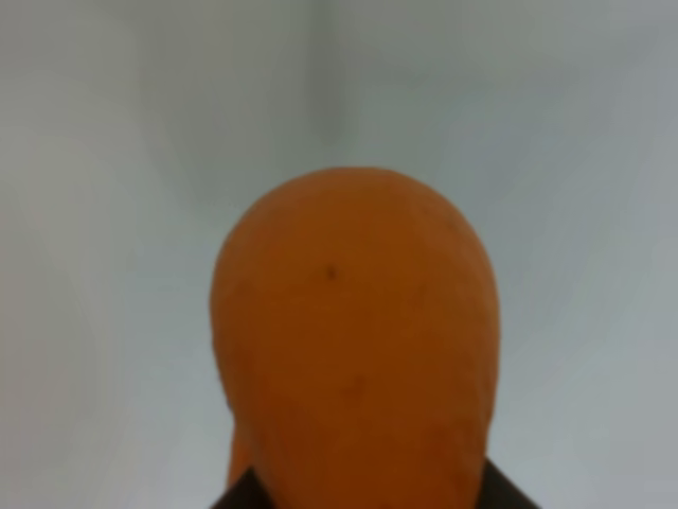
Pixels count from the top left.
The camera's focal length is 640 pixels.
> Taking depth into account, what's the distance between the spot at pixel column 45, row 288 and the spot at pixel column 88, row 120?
6.6 cm
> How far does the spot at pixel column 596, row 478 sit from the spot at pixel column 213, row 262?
18.6 cm
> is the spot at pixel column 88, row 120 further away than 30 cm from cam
no
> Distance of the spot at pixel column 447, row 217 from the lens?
24.3 cm
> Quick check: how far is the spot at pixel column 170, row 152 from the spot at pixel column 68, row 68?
4.2 cm
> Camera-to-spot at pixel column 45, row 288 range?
24.3 cm
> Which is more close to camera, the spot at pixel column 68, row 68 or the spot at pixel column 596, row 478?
the spot at pixel column 68, row 68
